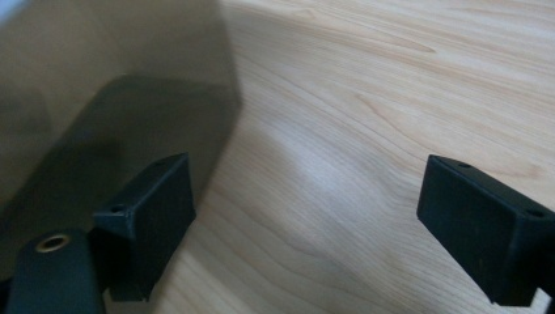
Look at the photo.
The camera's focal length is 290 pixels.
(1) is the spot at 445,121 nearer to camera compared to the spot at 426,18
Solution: yes
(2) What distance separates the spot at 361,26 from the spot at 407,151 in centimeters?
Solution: 11.0 cm
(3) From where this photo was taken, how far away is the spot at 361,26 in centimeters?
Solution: 21.1 cm
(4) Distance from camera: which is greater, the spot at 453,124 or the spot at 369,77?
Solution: the spot at 369,77
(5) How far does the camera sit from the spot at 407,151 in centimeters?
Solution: 15.4 cm
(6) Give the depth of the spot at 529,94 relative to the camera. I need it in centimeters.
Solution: 15.9 cm
